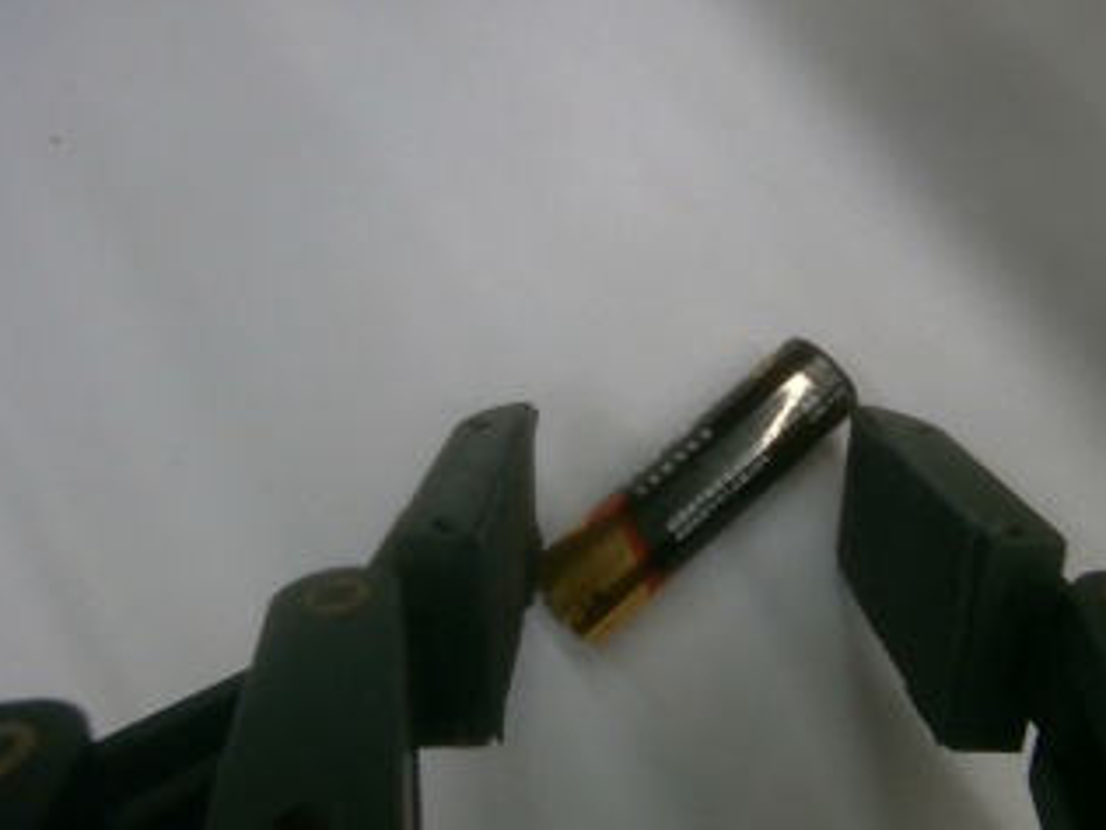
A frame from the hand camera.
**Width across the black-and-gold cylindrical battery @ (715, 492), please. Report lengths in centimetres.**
Roughly 1.2 centimeters

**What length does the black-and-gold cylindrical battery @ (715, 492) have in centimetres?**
Roughly 5.1 centimeters

